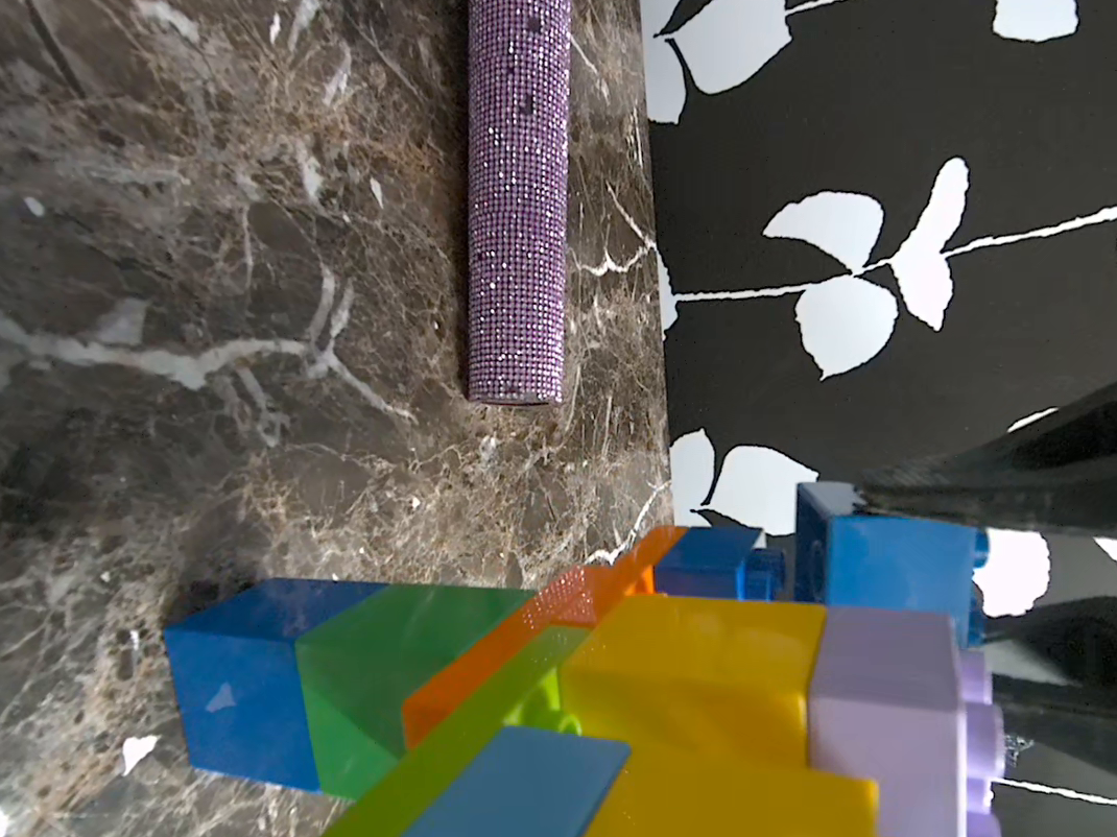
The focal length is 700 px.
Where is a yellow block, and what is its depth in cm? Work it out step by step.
Pixel: (688, 673)
Endpoints: (574, 657), (807, 687)
Span in the image = √((807 - 574)² + (687 - 657)²) = 235 px
Real span ≈ 3.5 cm
Depth = focal length × real span / span in the image = 700 × 3.5 / 235 = 10.4 cm
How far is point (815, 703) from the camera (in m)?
0.10
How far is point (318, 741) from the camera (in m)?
0.14
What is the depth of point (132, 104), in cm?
15.1
